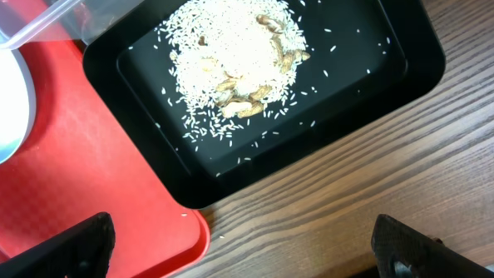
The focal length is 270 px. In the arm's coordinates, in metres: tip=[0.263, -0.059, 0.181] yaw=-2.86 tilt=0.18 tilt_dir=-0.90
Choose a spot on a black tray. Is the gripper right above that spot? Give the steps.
Black tray: at (357, 96)
Where the gripper would land: (256, 114)
Error right in the image ≈ 0.098 m
Error up in the image ≈ 0.022 m
Image right, in the arm's axes = (cos(yaw), sin(yaw)) = (cos(-2.86), sin(-2.86)) = (-0.961, -0.278)
Image up, in the arm's axes = (-sin(yaw), cos(yaw)) = (0.278, -0.961)
Move = error right × image right + error up × image up = 0.098 × (-0.961, -0.278) + 0.022 × (0.278, -0.961) = (-0.088, -0.048) m
Goal = tip + move = (0.263, -0.059) + (-0.088, -0.048) = (0.175, -0.107) m
Length of the move = √((-0.088)² + (-0.048)²) = 0.100 m
Lined up (within 0.02 m)? 0.100 ≥ 0.02, so no
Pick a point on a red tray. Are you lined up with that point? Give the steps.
Red tray: at (77, 173)
Where the gripper would land: (256, 114)
Error right in the image ≈ -0.212 m
Error up in the image ≈ -0.077 m
Image right, in the arm's axes = (cos(yaw), sin(yaw)) = (cos(-2.86), sin(-2.86)) = (-0.961, -0.278)
Image up, in the arm's axes = (-sin(yaw), cos(yaw)) = (0.278, -0.961)
Move = error right × image right + error up × image up = -0.212 × (-0.961, -0.278) + (-0.077) × (0.278, -0.961) = (0.182, 0.133) m
Goal = tip + move = (0.263, -0.059) + (0.182, 0.133) = (0.445, 0.074) m
Length of the move = √(0.182² + 0.133²) = 0.225 m
Lined up (within 0.02 m)? 0.225 ≥ 0.02, so no
